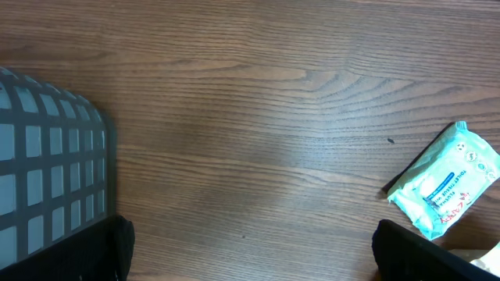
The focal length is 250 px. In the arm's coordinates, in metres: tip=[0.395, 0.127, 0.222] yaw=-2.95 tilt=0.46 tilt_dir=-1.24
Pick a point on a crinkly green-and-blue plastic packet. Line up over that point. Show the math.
Crinkly green-and-blue plastic packet: pixel (450, 176)
Going straight down, the gripper lands at: (261, 167)
Offset right in the image ≈ 0.211 m
Offset up in the image ≈ -0.003 m
Image right, in the arm's axes = (cos(yaw), sin(yaw)) = (cos(-2.95), sin(-2.95)) = (-0.982, -0.190)
Image up, in the arm's axes = (-sin(yaw), cos(yaw)) = (0.190, -0.982)
Move = offset right × image right + offset up × image up = 0.211 × (-0.982, -0.190) + (-0.003) × (0.190, -0.982) = (-0.208, -0.037) m
New position = tip + move = (0.395, 0.127) + (-0.208, -0.037) = (0.187, 0.090) m
Distance to move = √((-0.208)² + (-0.037)²) = 0.211 m
Lined up already (within 0.02 m)? 0.211 ≥ 0.02, so no
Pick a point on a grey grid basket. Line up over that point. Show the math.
Grey grid basket: pixel (55, 128)
Going straight down, the gripper lands at: (261, 167)
Offset right in the image ≈ -0.174 m
Offset up in the image ≈ 0.042 m
Image right, in the arm's axes = (cos(yaw), sin(yaw)) = (cos(-2.95), sin(-2.95)) = (-0.982, -0.190)
Image up, in the arm's axes = (-sin(yaw), cos(yaw)) = (0.190, -0.982)
Move = offset right × image right + offset up × image up = -0.174 × (-0.982, -0.190) + 0.042 × (0.190, -0.982) = (0.179, -0.008) m
New position = tip + move = (0.395, 0.127) + (0.179, -0.008) = (0.574, 0.119) m
Distance to move = √(0.179² + (-0.008)²) = 0.179 m
Lined up already (within 0.02 m)? 0.179 ≥ 0.02, so no
